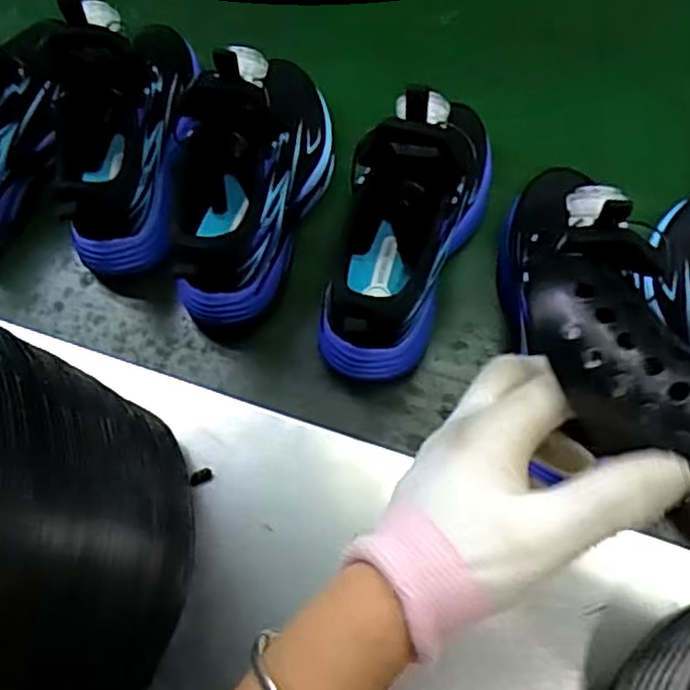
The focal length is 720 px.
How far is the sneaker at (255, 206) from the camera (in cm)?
47.8
